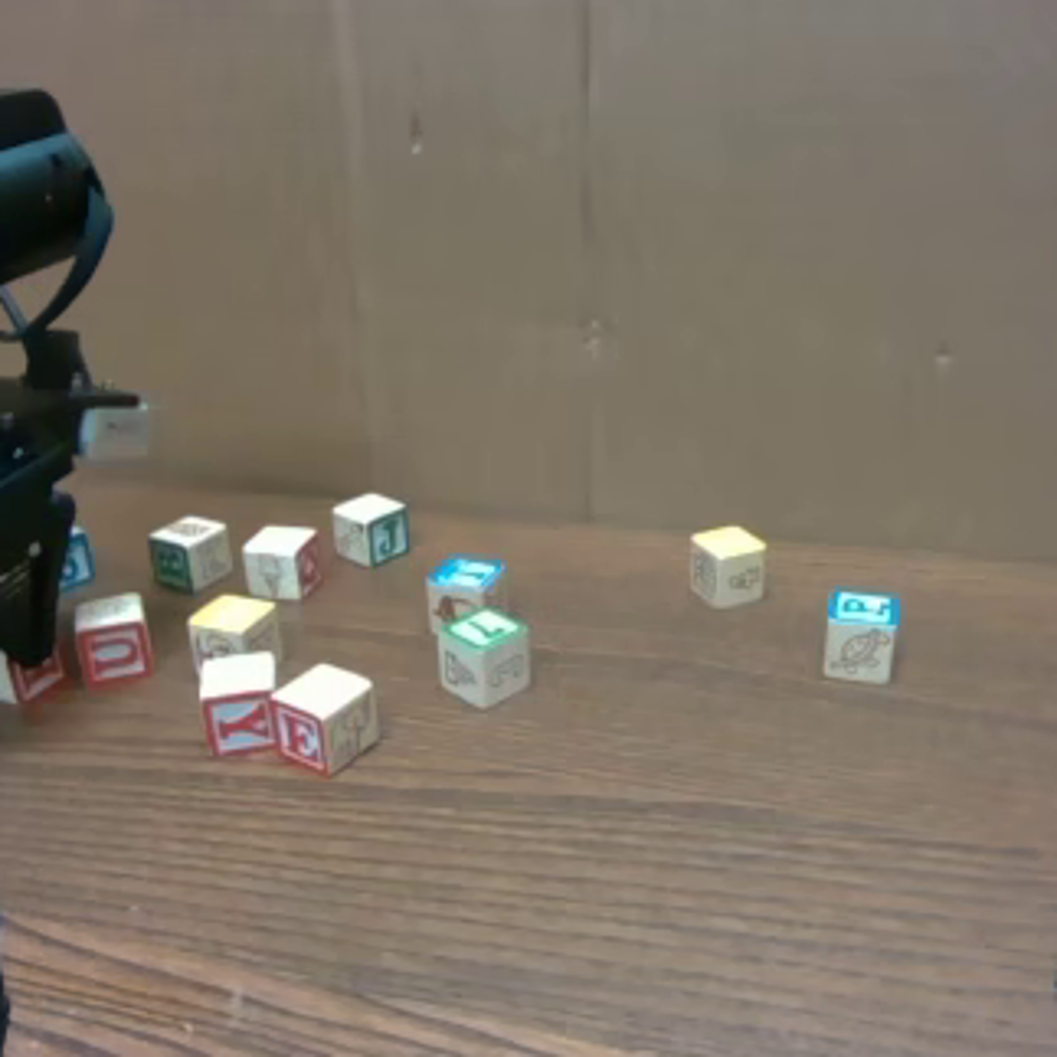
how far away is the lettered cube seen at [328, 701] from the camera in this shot 42.1 cm.
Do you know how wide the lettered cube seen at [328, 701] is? 3.9 cm.
